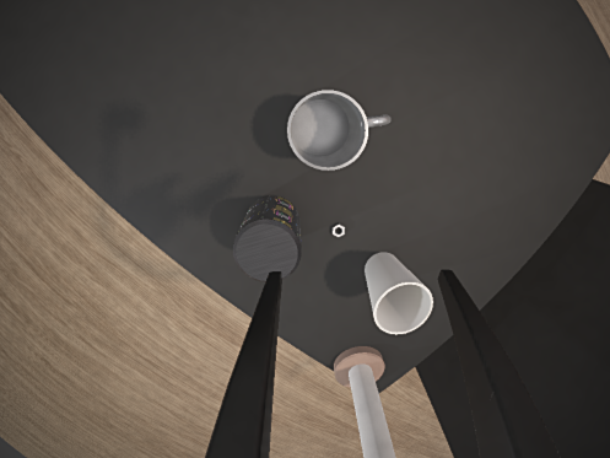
Operator: Find the depth of the nut near x=338, y=233. Use millimetres. No need to be exact. Reply in plain English.
Robot: In this image, the depth of the nut near x=338, y=233 is roughly 443 mm.
Operator: At what distance from the camera does the cup near x=401, y=300 appear (millimetres)? No need to be exact. Reply in plain English.
Robot: From where the picture was taken, the cup near x=401, y=300 is about 425 mm away.
Operator: depth of the point at x=471, y=435
Use millimetres. No need to be exact. Reply in plain English.
Robot: From the viewpoint of this photo, the point at x=471, y=435 is 584 mm away.
Operator: Tell me the distance from the viewpoint to the mug near x=329, y=129. Use millimetres. No need to be exact. Reply in plain English.
Robot: Looking through the camera, the mug near x=329, y=129 is about 396 mm away.
Operator: What distance separates the can near x=269, y=240 from the camera (millimetres)? No need to be exact. Reply in plain English.
Robot: The can near x=269, y=240 lies at roughly 331 mm from the camera.
Operator: Which of the point at x=147, y=44 or the point at x=38, y=159 is the shorter distance from the camera? Reply in plain English.
Robot: Between the point at x=147, y=44 and the point at x=38, y=159, the one closer to the camera is the point at x=147, y=44.
Operator: How much depth separates the point at x=452, y=213 from the point at x=27, y=203 (millimetres)? No need to be exact. Reply in plain English.
Robot: Subtracting the depth of the point at x=452, y=213 from that of the point at x=27, y=203 gives 663 mm.
Operator: Would you say the point at x=474, y=173 lies more than 250 mm from where the camera is? Answer yes or no.
Robot: Yes
